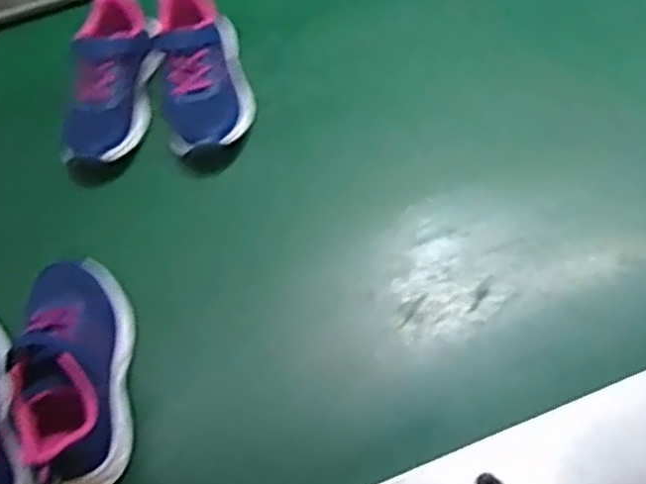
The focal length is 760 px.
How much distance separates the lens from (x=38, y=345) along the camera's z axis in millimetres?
740

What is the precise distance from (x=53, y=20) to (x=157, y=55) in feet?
0.888

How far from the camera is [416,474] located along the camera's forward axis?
66.1 centimetres

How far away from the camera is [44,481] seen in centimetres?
67.1

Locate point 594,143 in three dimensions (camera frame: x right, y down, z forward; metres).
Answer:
(0.334, -0.122, 0.901)

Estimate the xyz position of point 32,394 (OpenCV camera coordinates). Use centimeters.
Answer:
(-26.0, 13.9, 72.4)

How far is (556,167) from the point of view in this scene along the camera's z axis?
888mm

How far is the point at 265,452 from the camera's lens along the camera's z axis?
750 millimetres

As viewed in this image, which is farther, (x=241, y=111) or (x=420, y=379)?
(x=241, y=111)

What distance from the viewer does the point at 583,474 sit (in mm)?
645

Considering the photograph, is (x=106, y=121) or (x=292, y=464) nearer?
(x=292, y=464)

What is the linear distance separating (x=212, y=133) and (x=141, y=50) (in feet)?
0.492

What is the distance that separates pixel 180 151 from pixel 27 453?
0.363m

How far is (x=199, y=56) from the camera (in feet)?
3.021

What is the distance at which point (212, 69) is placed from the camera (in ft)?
3.027

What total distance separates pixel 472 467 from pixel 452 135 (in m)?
0.430

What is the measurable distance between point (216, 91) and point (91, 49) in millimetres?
147

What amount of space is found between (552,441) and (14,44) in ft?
3.023

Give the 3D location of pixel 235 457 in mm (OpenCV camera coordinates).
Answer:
(-83, 211, 753)

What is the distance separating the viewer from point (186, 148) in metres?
0.896
